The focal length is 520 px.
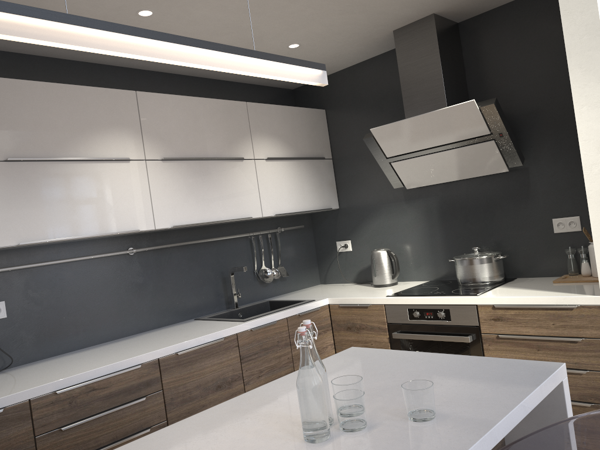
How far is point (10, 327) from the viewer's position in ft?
8.69

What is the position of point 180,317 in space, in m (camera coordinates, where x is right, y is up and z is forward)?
(-0.77, -0.60, 3.36)

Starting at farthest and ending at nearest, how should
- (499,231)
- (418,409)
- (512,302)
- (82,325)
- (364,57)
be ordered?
(364,57), (499,231), (82,325), (512,302), (418,409)

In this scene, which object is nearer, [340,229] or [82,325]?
[82,325]

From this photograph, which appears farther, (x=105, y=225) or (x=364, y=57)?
(x=364, y=57)

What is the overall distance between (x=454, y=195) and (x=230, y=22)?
1781 millimetres

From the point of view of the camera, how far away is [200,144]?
3223 millimetres

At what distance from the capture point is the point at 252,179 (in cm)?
350

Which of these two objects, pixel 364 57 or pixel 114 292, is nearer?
pixel 114 292

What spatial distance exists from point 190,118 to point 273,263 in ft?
4.36

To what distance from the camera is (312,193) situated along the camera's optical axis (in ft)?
12.9

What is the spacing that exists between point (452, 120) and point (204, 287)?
1.91m

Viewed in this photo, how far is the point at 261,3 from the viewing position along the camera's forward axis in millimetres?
2625

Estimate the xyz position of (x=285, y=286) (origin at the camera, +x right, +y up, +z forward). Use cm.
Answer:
(-11, -48, 406)

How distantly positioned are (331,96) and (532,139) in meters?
1.59

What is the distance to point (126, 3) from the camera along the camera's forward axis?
243cm

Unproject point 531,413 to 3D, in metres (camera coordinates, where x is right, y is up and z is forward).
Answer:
(0.70, -0.57, 1.57)

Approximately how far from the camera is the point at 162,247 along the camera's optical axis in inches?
128

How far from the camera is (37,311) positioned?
2.75 meters

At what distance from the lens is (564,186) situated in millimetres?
2977

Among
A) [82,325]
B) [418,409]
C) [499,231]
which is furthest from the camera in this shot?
[499,231]

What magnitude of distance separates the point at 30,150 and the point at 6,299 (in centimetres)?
77

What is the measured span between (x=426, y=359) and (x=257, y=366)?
57.7 inches
